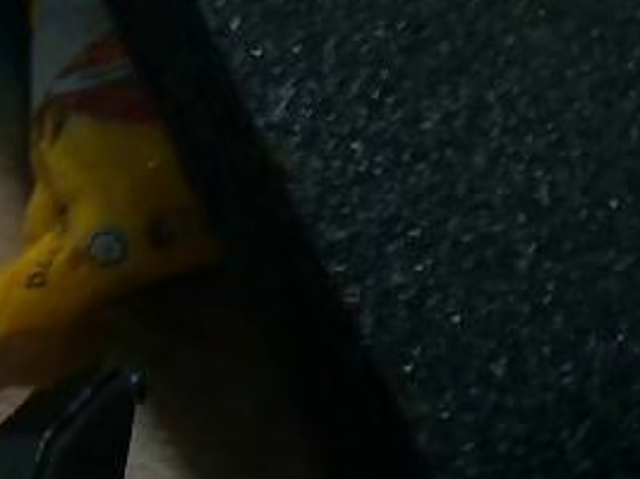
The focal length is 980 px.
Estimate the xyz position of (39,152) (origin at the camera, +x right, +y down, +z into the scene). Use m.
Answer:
(-0.044, -0.014, 0.154)

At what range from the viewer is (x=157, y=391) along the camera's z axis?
0.150m

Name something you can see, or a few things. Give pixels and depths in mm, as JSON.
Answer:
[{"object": "yellow wrapper", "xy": [70, 207], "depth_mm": 147}]

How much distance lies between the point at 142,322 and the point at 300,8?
6.7 centimetres

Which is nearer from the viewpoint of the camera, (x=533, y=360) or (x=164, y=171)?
(x=533, y=360)

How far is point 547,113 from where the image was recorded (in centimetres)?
12.0

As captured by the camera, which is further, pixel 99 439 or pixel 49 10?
pixel 49 10

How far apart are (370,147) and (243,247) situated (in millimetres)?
19

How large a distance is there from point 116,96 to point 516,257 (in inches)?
2.78

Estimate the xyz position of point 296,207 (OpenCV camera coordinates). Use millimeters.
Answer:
(-2, -3, 103)

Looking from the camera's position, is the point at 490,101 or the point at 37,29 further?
the point at 37,29

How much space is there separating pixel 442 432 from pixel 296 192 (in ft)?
0.095

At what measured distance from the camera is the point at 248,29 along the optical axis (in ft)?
0.358

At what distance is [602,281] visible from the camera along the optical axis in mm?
113

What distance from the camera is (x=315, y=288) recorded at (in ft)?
0.341

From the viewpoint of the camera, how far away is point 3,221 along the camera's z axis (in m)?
0.174

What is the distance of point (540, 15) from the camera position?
127 millimetres

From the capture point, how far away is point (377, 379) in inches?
3.89
